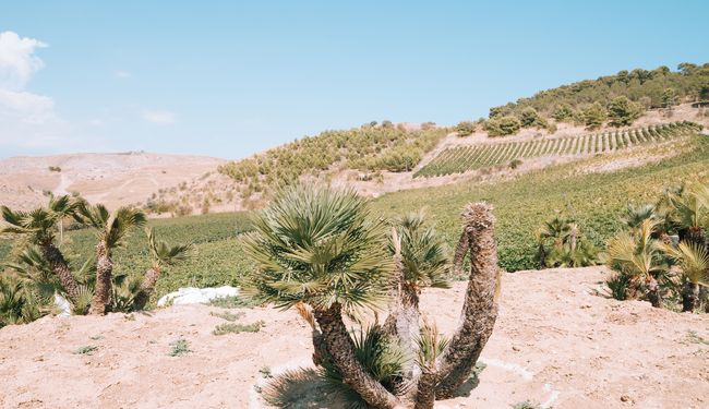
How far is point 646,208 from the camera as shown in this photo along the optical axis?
1174cm

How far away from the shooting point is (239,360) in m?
7.34

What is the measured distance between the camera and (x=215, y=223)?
162ft

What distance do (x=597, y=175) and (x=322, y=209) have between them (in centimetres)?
4715

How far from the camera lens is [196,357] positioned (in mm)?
7500

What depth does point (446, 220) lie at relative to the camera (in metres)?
29.8

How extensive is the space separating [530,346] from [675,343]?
228 cm

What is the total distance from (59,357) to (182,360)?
7.10 ft

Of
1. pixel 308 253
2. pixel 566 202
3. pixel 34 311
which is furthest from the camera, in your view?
pixel 566 202

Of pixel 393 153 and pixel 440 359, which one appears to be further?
pixel 393 153

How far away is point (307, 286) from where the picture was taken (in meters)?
3.79

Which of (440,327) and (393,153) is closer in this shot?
(440,327)

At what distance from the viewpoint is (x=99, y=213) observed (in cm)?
882

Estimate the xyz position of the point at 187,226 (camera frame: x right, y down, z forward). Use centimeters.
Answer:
(-1893, 247, 4778)

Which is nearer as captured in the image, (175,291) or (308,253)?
(308,253)

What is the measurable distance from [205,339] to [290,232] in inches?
215

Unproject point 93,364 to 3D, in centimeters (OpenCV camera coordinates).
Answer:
(-441, 271, 714)

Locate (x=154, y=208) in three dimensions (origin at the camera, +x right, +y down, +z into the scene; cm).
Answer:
(-3200, 70, 6756)

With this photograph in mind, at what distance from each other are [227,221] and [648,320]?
46421 millimetres

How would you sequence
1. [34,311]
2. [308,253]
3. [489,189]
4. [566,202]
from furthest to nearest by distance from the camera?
[489,189] → [566,202] → [34,311] → [308,253]

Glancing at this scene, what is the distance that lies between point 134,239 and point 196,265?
61.5 ft

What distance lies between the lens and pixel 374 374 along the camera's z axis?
518cm

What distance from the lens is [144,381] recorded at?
6.53m
